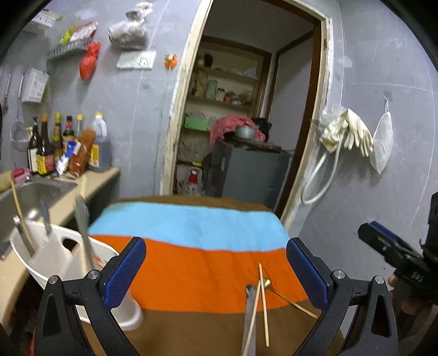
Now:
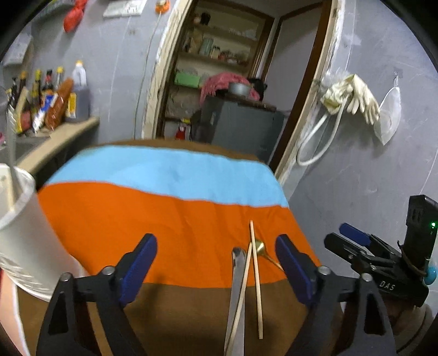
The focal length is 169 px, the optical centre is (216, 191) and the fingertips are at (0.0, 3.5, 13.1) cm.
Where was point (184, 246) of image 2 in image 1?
[210, 286]
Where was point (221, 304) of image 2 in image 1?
[239, 324]
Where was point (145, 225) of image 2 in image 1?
[179, 272]
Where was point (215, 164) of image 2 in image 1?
[229, 218]
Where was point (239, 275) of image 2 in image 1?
[251, 303]
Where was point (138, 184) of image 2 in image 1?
[170, 238]
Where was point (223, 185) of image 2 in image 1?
[237, 236]
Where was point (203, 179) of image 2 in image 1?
[221, 232]
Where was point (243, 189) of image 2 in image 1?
[253, 237]
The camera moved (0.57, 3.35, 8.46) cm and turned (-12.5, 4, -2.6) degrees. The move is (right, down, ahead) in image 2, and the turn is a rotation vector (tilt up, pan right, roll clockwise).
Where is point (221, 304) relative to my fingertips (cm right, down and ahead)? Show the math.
Same point in image 1: (239, 324)
Lens distortion: too large to triangulate
Depth by eye ≈ 15.5 cm
Right of the camera ≈ 0.6 cm
Down from the camera ≈ 12.5 cm
Offset = (right, down, depth) - fingertips = (0.6, 12.5, 15.5) - (0.0, 3.5, 13.1) = (0.6, 9.0, 2.4) cm
If I closed now, would that point be between the fingertips? no
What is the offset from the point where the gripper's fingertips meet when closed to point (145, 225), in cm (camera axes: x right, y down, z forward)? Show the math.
Same point in image 1: (179, 272)
Lens distortion: too large to triangulate
Depth by eye ≈ 21.4 cm
Right of the camera ≈ -9.8 cm
Down from the camera ≈ 4.7 cm
Offset = (right, down, depth) - fingertips = (-9.8, 4.7, 21.4) - (0.0, 3.5, 13.1) = (-9.8, 1.2, 8.3) cm
If I closed now, would that point be between the fingertips? no
